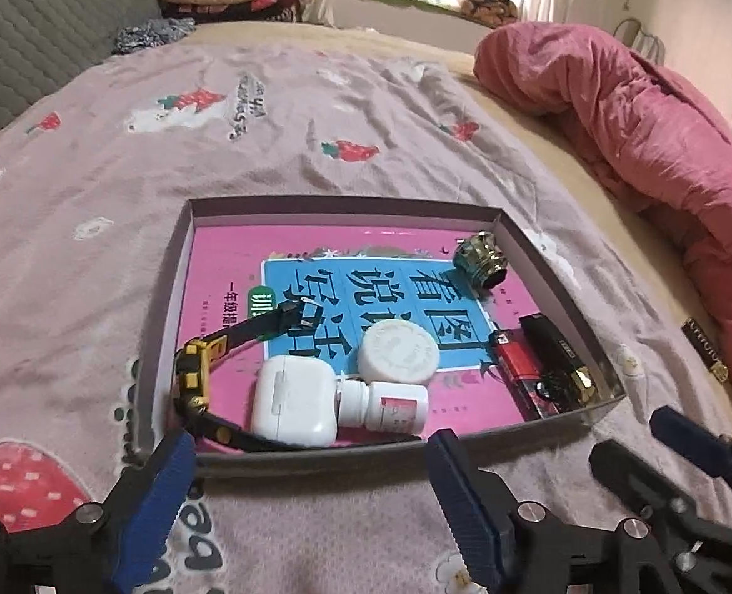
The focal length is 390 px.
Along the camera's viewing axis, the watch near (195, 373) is 16.4cm out.
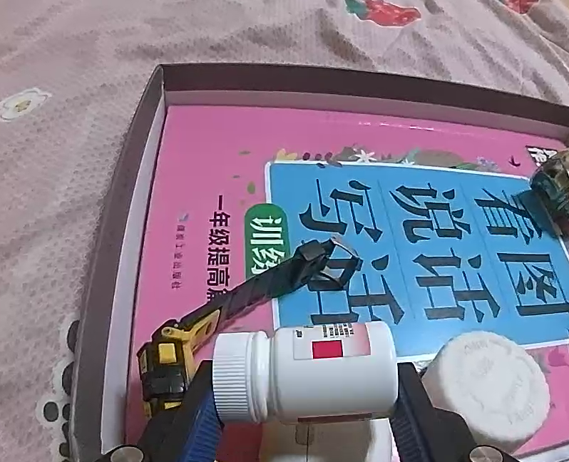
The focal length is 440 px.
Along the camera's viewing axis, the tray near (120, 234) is 17.5cm out.
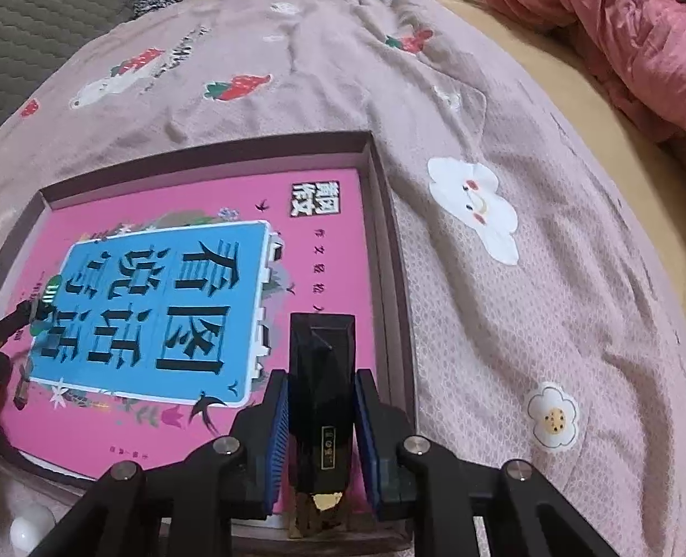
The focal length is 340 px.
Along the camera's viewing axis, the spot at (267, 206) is 21.4cm out.
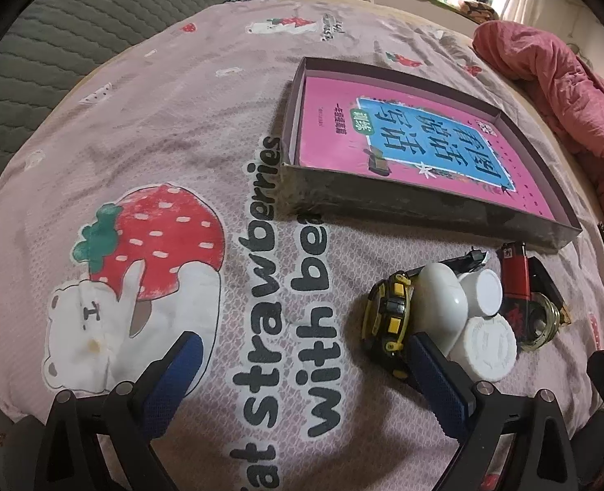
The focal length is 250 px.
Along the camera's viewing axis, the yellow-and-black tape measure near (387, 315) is 10.7cm out.
